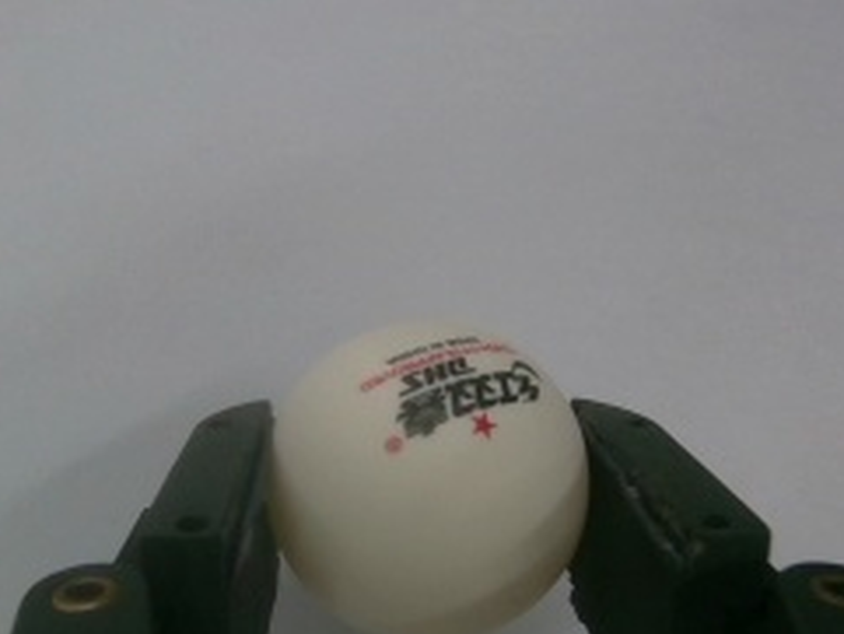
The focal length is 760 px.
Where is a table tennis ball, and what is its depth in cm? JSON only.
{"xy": [425, 460], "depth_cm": 6.5}
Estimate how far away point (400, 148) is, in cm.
18.2
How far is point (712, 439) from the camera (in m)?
0.15
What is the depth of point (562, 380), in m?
0.15
